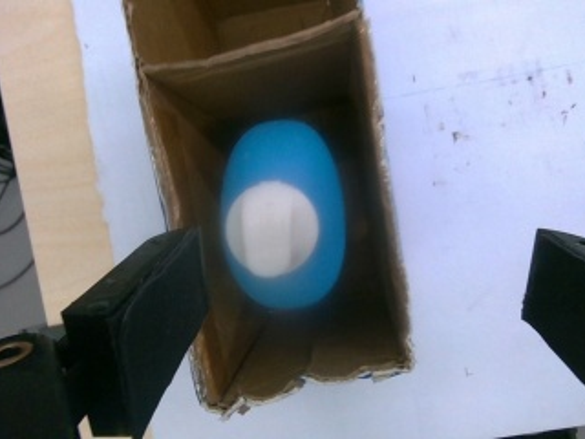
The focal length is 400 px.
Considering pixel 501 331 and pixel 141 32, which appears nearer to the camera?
pixel 141 32

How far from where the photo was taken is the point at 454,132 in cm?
31.6

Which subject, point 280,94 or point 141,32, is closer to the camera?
point 141,32

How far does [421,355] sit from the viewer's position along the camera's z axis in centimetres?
32.6

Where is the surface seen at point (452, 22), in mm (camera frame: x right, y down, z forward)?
(131, -161, 314)

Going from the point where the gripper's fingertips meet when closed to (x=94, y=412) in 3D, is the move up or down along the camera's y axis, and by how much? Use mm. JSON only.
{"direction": "down", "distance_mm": 24}

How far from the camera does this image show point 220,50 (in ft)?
1.08

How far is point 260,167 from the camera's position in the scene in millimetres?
158

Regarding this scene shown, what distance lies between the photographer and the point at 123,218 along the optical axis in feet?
1.17

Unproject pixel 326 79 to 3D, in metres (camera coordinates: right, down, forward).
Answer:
(0.020, -0.083, 0.234)

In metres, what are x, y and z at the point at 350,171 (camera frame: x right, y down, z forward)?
(0.047, -0.039, 0.321)

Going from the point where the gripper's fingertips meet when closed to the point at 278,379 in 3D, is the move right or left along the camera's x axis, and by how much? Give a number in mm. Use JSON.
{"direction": "left", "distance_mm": 26}

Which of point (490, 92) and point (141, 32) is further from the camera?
point (490, 92)

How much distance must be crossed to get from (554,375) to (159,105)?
1.173 ft

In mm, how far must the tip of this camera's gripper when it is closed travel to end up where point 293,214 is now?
29

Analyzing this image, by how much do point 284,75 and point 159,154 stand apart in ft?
0.26

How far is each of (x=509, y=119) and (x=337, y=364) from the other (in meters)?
0.25

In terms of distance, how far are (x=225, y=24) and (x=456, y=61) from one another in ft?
0.63

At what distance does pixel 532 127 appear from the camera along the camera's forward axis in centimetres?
30.8

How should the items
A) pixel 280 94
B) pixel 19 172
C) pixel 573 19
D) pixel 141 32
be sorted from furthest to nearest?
pixel 19 172, pixel 573 19, pixel 280 94, pixel 141 32

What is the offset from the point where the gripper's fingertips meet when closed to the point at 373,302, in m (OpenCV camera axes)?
(0.040, 0.053, 0.172)

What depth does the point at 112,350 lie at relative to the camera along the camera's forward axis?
2.55 inches

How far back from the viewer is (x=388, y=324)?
0.23 metres

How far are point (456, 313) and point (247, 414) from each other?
199mm

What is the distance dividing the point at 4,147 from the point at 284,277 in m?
1.21

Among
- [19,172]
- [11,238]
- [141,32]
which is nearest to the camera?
[141,32]

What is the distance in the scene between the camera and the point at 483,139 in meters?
0.31
